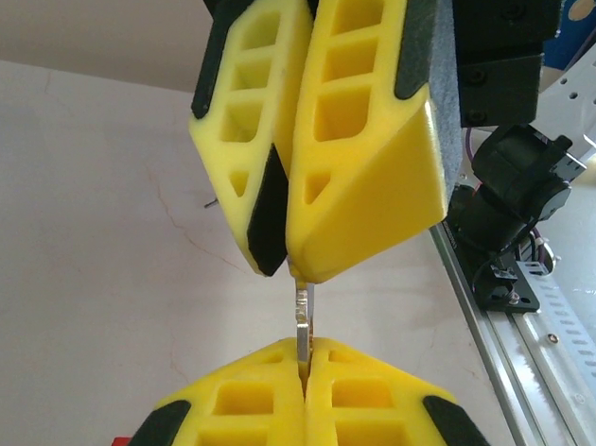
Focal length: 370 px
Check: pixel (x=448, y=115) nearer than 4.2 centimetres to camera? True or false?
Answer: false
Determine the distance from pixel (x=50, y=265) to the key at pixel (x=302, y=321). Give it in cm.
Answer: Somewhere around 31 centimetres.
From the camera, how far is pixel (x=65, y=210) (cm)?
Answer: About 35 centimetres.
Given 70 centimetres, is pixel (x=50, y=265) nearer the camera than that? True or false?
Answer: true
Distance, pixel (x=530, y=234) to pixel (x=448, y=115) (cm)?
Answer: Roughly 46 centimetres in a straight line.
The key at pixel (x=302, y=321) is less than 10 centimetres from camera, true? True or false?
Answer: true
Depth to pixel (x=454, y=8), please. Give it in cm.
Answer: About 10 centimetres from the camera.
